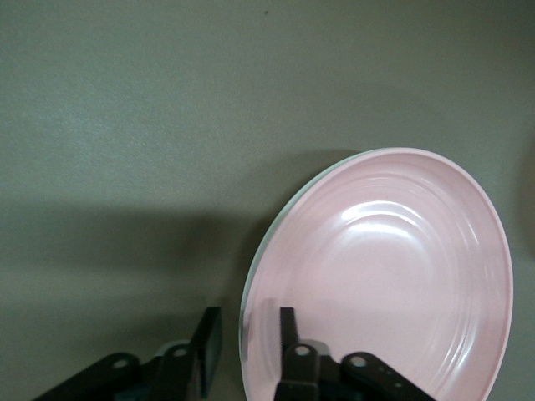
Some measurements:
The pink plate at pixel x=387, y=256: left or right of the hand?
Right, that's it.

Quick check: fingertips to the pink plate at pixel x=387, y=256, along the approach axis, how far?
0.044 metres.

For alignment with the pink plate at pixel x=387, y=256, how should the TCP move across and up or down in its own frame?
Move 0.085 metres right and 0.025 metres up.

